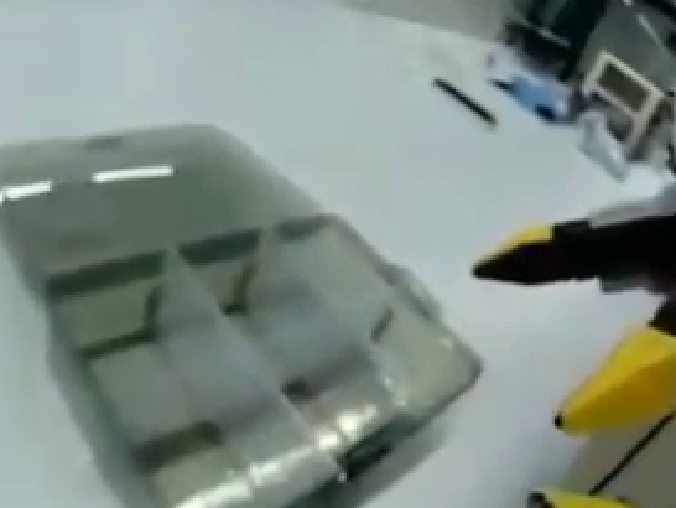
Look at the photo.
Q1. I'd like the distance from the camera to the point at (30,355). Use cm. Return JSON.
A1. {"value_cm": 19.5}

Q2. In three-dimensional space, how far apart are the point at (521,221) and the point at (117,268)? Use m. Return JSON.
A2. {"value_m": 0.422}

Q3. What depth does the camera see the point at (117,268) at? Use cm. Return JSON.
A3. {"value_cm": 19.8}

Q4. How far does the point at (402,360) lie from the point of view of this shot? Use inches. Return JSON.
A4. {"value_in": 10.5}

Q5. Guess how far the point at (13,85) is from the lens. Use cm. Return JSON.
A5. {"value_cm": 34.8}

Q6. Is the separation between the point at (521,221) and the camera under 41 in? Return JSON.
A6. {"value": true}

